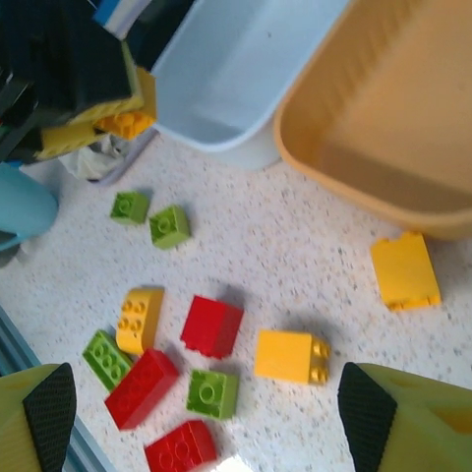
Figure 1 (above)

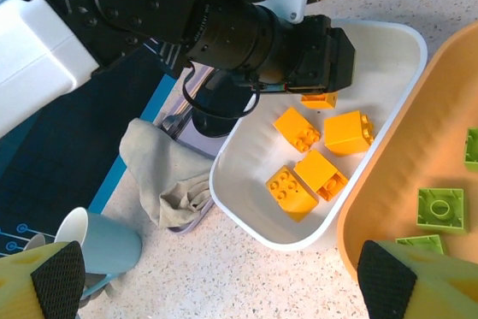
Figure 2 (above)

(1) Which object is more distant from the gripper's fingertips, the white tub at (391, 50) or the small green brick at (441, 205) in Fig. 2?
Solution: the white tub
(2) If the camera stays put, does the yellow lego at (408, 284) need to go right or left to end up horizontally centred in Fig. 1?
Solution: left
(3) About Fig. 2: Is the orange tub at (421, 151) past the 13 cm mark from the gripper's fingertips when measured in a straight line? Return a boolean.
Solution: true
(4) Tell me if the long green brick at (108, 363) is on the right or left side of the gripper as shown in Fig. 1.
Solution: left
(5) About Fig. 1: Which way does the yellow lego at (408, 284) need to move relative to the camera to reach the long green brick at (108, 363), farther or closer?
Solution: farther
